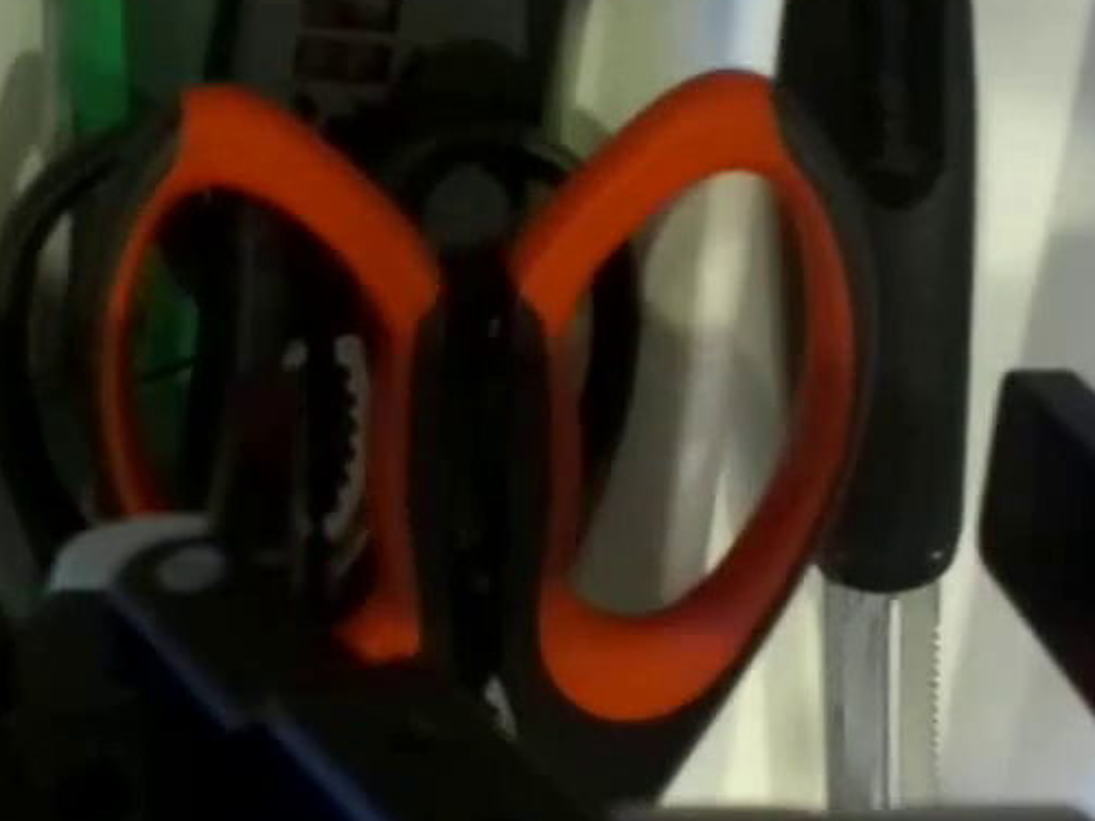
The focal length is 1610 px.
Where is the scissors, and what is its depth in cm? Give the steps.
Location: (618, 679)
Opposite edges: (153, 119), (825, 527)
Apparent size = √((825 - 153)² + (527 - 119)²) = 786 px
Real size ≈ 9.1 cm
Distance from the camera = focal length × real size / apparent size = 1610 × 9.1 / 786 = 18.6 cm
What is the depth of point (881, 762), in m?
0.255
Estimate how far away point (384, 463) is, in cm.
18.5
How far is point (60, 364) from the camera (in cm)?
19.9
